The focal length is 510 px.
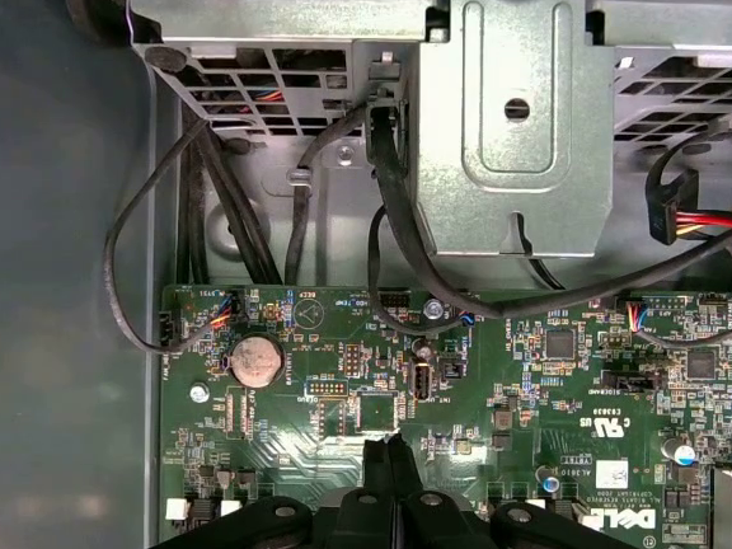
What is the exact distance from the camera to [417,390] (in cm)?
19.2

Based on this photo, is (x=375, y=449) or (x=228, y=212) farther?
(x=228, y=212)

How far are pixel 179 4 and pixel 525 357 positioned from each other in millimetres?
170

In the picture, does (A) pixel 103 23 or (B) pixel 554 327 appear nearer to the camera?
(A) pixel 103 23

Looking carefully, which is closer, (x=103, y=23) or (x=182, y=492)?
(x=103, y=23)

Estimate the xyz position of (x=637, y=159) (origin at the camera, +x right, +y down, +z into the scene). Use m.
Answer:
(0.119, -0.050, 0.222)

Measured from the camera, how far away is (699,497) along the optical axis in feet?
0.672

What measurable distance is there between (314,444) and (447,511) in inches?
4.13

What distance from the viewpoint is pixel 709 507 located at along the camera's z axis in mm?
205

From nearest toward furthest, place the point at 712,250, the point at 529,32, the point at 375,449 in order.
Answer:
the point at 529,32, the point at 375,449, the point at 712,250

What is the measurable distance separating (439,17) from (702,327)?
167 millimetres

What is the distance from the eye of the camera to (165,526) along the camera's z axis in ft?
0.652

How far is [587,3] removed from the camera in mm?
126

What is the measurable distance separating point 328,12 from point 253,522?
11.9 cm

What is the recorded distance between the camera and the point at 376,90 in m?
0.155

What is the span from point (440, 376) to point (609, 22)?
0.437ft

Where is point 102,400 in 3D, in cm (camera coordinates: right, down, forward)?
(-8.5, 4.1, 15.9)

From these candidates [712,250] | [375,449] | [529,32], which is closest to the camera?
[529,32]

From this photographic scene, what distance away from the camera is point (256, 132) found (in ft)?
0.672

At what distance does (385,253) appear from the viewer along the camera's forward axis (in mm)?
217

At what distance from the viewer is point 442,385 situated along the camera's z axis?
204 mm

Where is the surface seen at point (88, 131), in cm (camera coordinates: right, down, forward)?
(-8.3, -4.3, 14.8)

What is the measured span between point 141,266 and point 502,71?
142 millimetres
